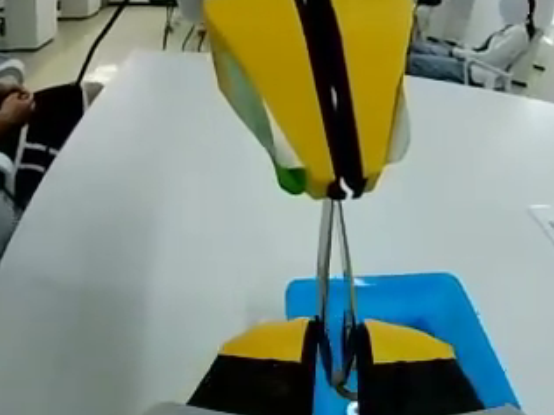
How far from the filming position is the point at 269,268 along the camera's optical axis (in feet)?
0.987

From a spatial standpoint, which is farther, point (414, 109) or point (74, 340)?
point (414, 109)

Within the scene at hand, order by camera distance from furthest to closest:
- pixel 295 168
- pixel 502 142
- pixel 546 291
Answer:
pixel 502 142, pixel 546 291, pixel 295 168

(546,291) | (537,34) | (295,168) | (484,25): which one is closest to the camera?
(295,168)

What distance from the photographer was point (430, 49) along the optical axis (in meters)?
2.062

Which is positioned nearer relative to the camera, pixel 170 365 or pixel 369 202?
pixel 170 365

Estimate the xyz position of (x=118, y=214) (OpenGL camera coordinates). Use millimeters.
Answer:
(-148, -10, -323)

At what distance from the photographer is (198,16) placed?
9.2 centimetres

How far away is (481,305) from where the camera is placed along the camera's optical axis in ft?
0.929

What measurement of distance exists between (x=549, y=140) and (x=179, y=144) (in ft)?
2.238

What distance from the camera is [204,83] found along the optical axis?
56.6 cm

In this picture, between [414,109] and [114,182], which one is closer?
[114,182]

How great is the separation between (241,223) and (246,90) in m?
0.264

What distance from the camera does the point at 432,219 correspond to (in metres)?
0.370

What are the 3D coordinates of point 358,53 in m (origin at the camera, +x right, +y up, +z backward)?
(0.018, 0.035, -0.076)

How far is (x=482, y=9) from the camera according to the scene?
3225mm

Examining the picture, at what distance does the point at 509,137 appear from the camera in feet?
1.856

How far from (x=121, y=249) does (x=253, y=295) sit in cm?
11.7

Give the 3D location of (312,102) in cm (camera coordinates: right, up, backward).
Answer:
(0.7, 2.2, -7.5)

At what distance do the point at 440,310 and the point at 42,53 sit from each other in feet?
10.888

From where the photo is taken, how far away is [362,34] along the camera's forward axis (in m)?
0.077

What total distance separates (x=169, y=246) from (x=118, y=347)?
0.103m

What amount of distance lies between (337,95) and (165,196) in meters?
0.298
